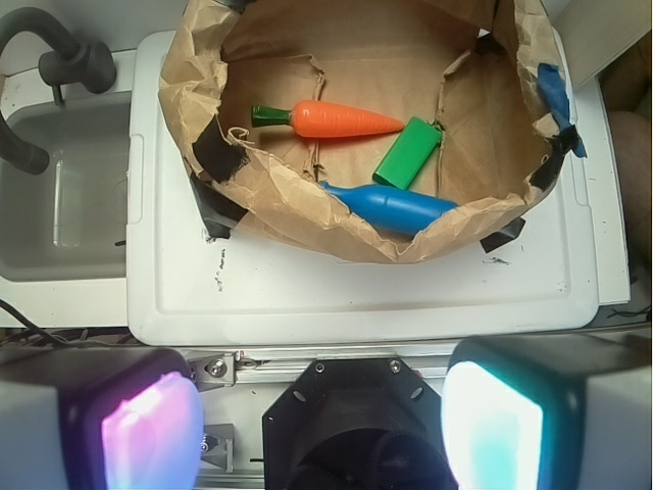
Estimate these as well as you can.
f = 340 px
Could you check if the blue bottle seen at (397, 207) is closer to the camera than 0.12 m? no
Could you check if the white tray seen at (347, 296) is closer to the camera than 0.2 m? no
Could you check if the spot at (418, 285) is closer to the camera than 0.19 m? no
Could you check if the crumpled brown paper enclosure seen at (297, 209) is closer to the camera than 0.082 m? no
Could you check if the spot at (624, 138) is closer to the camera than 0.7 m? yes
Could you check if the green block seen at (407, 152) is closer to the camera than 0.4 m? yes
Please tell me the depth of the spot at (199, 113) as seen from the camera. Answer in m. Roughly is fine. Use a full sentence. The spot at (199, 113) sits 0.18 m from the camera.
